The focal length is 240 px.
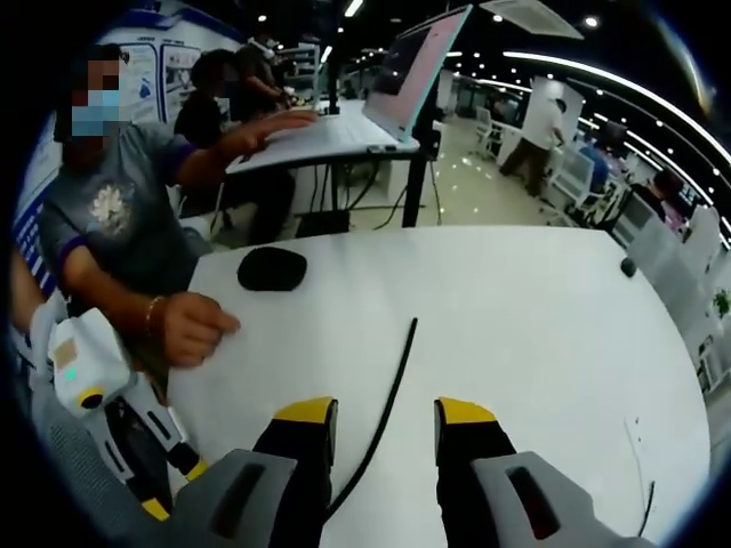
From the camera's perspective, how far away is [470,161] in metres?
3.266

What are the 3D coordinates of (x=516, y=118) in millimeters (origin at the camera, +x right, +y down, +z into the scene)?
(2885, -3413, 3462)

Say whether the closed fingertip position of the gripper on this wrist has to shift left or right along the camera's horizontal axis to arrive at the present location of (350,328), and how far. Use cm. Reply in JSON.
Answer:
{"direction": "left", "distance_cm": 3.3}

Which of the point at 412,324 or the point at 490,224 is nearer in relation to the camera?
the point at 412,324

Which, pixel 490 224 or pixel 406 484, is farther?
pixel 490 224

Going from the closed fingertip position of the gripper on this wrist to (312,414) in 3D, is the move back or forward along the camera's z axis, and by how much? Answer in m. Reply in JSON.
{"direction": "back", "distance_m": 0.040}

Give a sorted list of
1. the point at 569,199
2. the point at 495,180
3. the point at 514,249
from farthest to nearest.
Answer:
the point at 495,180, the point at 569,199, the point at 514,249

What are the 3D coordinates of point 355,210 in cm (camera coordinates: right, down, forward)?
(-16.7, -59.0, 188.0)

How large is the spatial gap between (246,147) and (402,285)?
12.07 inches

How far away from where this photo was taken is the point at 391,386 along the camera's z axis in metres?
0.222

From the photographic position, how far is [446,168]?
2.854 m

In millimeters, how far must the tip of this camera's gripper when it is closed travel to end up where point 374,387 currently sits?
103

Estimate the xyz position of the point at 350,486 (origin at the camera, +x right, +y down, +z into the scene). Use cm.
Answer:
(-2.2, 17.1, 14.9)

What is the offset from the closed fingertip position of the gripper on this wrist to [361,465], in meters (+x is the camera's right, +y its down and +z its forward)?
(-0.017, 0.094, 0.039)

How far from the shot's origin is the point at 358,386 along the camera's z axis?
220 millimetres

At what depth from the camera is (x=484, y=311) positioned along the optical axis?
29.5 centimetres

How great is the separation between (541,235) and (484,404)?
43.6 centimetres

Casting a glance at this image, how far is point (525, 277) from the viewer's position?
34.8 centimetres

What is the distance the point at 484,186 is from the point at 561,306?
2.771 meters

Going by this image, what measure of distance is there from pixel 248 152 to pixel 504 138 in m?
4.070

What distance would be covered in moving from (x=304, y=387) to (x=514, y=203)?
2.903 meters

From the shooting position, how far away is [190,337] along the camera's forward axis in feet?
0.636

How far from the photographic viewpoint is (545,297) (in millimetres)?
321

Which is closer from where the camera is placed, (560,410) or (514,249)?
(560,410)

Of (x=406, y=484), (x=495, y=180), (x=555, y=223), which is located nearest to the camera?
(x=406, y=484)

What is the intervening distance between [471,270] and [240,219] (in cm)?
158.9

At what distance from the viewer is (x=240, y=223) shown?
1.411 m
